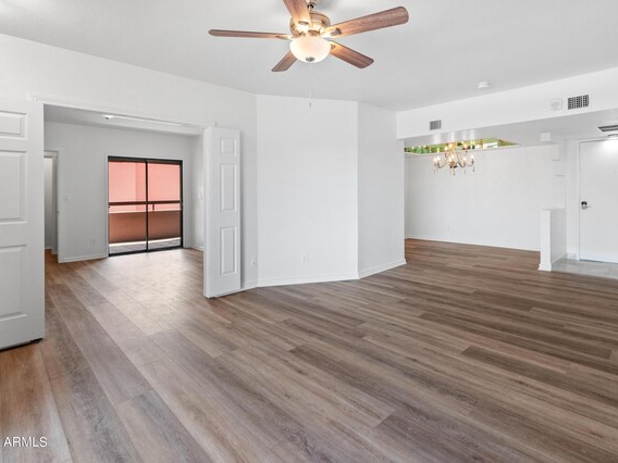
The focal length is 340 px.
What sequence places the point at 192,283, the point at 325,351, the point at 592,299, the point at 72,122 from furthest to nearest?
the point at 72,122
the point at 192,283
the point at 592,299
the point at 325,351

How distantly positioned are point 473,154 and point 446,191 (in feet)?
3.95

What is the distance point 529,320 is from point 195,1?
4.32 metres

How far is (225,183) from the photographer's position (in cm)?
456

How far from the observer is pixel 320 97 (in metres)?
5.02

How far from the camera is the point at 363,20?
2.27 meters

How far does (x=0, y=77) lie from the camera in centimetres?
311

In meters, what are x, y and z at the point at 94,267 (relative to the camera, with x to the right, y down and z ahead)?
(-3.99, 0.68, 6.44)

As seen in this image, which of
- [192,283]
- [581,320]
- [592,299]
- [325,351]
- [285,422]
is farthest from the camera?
[192,283]

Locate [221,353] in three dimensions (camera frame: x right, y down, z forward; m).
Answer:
(-0.74, 1.03, 2.90)

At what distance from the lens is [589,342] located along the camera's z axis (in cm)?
302

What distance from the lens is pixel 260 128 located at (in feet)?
16.3

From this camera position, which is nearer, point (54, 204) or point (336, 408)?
point (336, 408)

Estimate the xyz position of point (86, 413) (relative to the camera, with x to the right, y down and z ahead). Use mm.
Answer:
(-1354, 1111, 2113)

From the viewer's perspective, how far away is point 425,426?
6.38 ft

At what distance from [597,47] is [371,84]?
93.0 inches

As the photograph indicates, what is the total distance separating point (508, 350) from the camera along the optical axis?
2.90m

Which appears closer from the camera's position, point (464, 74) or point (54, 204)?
point (464, 74)

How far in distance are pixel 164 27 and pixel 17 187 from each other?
1934mm

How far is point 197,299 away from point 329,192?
243 centimetres

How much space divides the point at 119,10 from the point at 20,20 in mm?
895

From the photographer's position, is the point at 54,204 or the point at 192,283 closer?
the point at 192,283

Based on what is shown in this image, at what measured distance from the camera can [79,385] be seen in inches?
96.1
